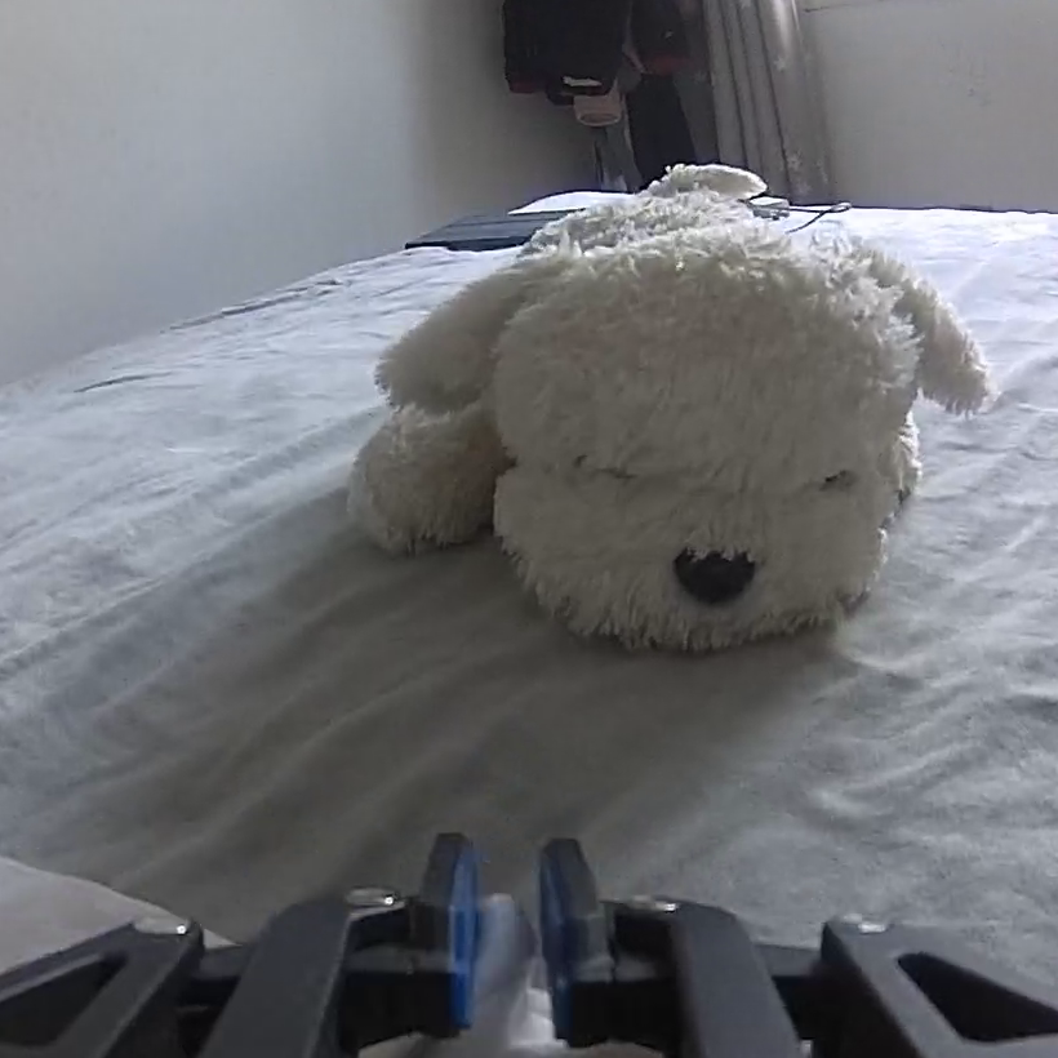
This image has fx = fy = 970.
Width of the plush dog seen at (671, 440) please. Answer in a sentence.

I'd say 5.7 in.

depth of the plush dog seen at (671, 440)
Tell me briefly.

9.6 in or so.

